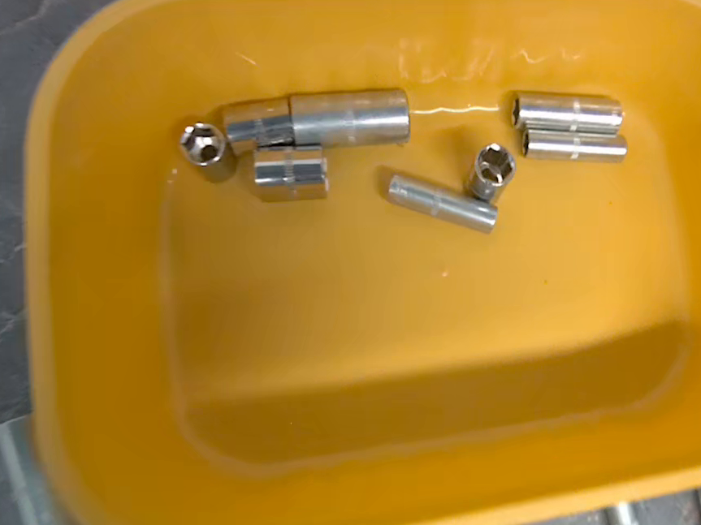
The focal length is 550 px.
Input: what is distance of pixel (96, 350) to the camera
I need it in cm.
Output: 18.4 cm
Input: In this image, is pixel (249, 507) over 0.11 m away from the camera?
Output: Yes
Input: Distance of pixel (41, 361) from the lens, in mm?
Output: 166 mm
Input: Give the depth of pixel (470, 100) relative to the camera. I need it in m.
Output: 0.236 m
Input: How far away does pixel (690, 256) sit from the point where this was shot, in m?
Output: 0.218 m
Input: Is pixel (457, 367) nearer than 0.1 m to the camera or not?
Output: No
